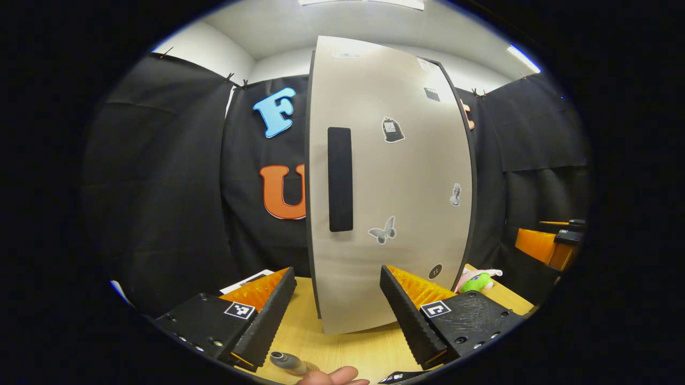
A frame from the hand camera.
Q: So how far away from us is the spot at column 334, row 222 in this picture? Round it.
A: It's roughly 12 in from the lens.
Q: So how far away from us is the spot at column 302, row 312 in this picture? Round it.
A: It's roughly 19 in from the lens.
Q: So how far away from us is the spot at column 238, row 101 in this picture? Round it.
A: It's roughly 31 in from the lens.
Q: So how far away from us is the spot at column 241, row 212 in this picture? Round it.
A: It's roughly 30 in from the lens.
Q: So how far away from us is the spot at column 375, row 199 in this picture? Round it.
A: It's roughly 12 in from the lens.
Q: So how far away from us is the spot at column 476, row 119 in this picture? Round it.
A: It's roughly 28 in from the lens.
